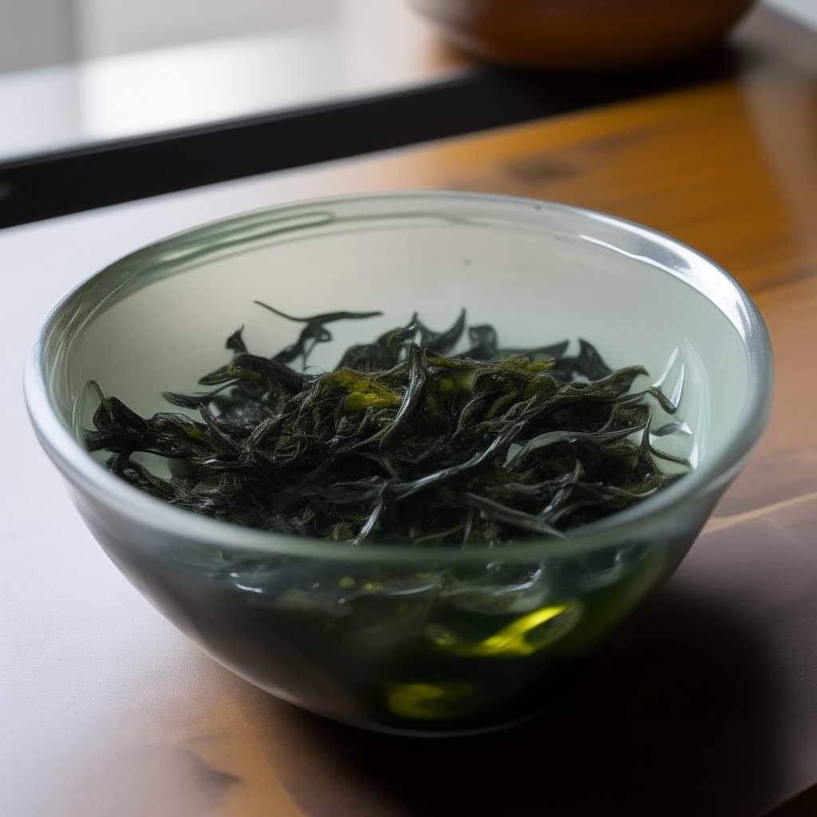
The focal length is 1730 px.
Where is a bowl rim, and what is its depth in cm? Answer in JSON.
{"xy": [327, 550], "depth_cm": 25.1}
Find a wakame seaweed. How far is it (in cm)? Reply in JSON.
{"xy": [400, 440], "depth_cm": 30.7}
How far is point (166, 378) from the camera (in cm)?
35.0
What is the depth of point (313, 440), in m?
0.307
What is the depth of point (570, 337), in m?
0.369
